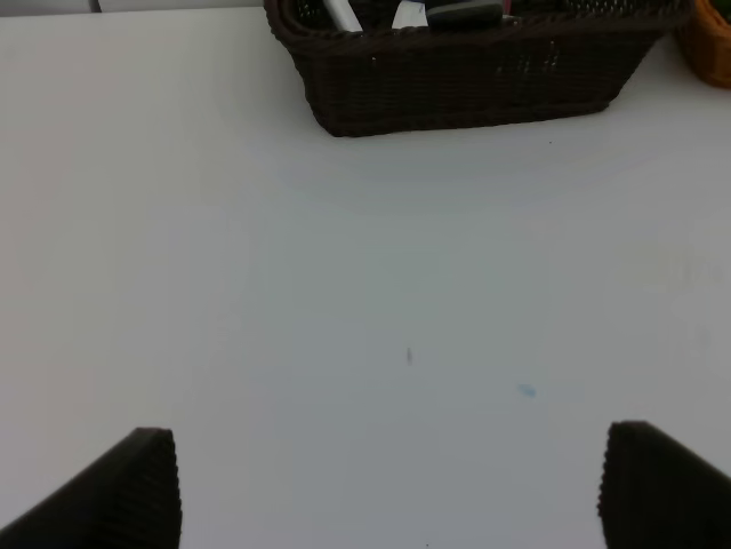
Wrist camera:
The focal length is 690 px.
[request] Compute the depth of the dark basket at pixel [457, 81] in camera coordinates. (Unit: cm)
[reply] approx. 45.9 cm
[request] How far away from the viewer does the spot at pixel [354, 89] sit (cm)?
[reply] approx. 45.3 cm
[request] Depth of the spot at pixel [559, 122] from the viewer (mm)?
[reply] approx. 529 mm
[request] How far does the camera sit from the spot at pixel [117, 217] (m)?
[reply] approx. 0.461 m
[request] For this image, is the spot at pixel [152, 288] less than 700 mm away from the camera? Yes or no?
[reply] yes
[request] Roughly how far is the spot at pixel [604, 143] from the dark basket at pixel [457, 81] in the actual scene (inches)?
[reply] approx. 5.3 in
